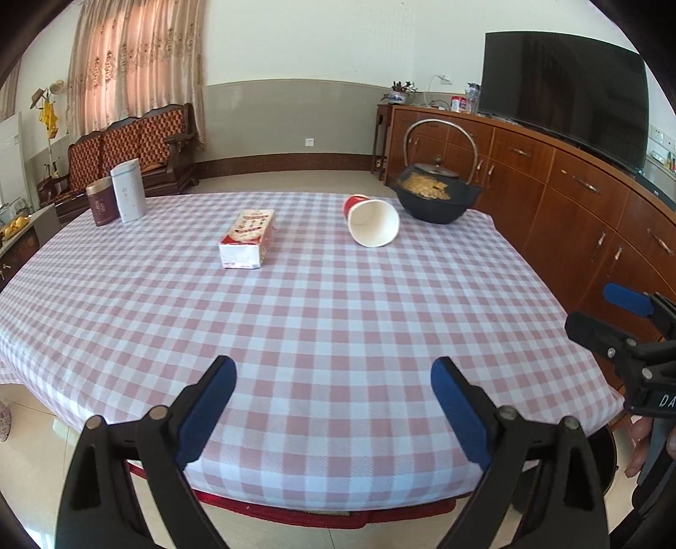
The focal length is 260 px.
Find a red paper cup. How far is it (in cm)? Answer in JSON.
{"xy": [372, 218], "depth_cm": 34.2}
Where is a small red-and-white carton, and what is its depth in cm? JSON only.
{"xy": [245, 246], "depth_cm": 28.6}
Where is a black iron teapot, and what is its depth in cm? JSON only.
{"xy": [433, 193], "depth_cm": 38.9}
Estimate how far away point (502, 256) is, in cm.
36.7
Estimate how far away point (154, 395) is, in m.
0.161
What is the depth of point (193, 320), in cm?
23.1
